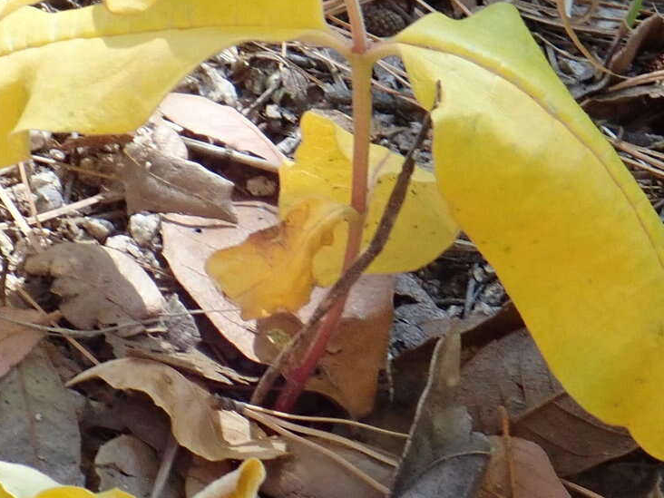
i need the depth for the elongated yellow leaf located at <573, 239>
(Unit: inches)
From where the picture was taken, the elongated yellow leaf located at <573, 239> is about 10.8 inches away.

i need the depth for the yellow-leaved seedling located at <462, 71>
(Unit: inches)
From where the picture was taken, the yellow-leaved seedling located at <462, 71> is about 10.8 inches away.

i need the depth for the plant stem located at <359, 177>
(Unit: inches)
From where the picture was taken, the plant stem located at <359, 177> is about 11.8 inches away.

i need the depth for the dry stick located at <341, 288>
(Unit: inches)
From where the picture was taken, the dry stick located at <341, 288> is about 11.7 inches away.

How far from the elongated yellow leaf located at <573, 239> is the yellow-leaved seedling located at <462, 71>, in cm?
Measured in 3D, the distance from the yellow-leaved seedling located at <462, 71> to the elongated yellow leaf located at <573, 239> is 2.8 centimetres.

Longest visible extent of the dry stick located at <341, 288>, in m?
The actual length of the dry stick located at <341, 288> is close to 0.051 metres.

